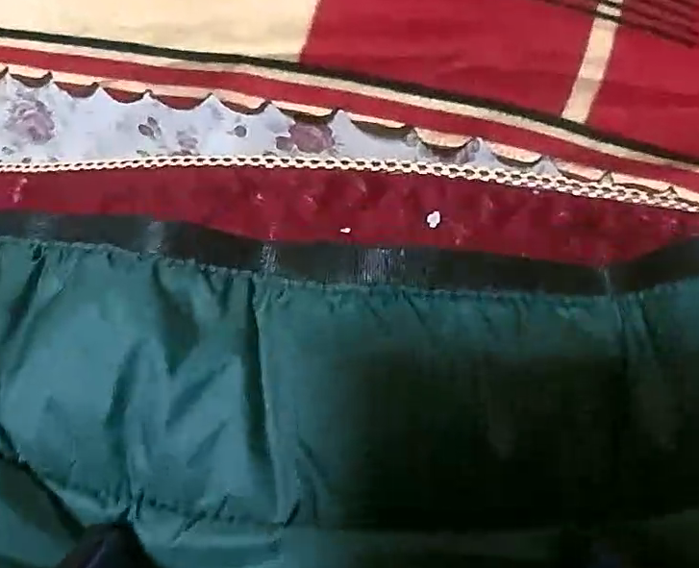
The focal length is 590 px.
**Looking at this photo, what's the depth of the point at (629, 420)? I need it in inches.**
Approximately 3.9in

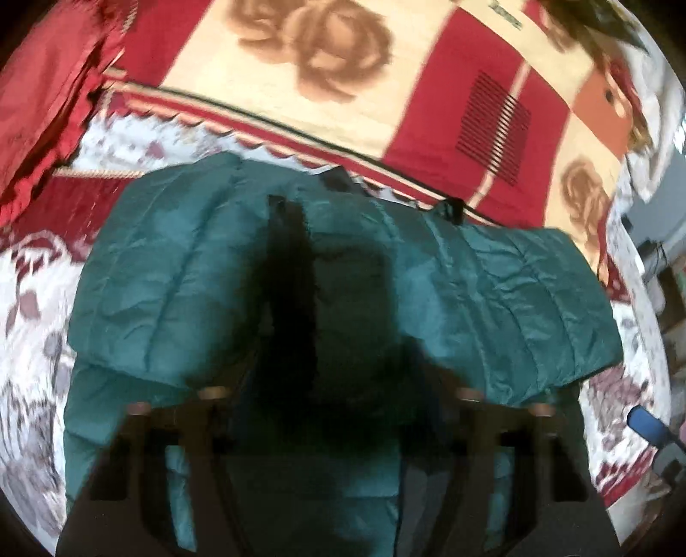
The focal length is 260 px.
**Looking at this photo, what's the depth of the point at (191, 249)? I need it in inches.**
Approximately 5.5in

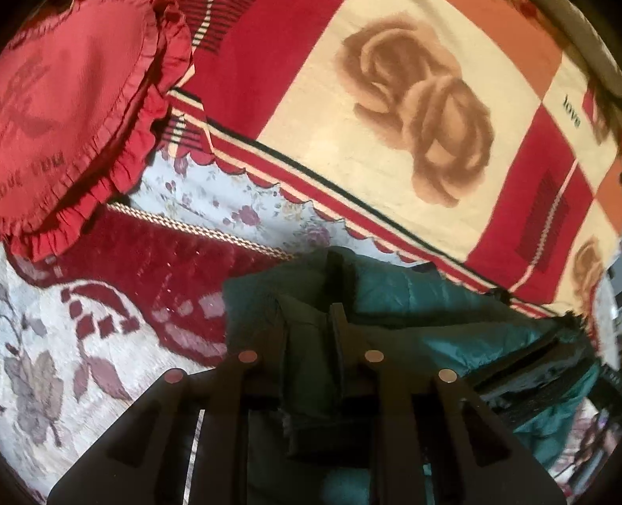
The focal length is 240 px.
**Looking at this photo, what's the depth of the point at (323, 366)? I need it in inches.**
Approximately 3.6in

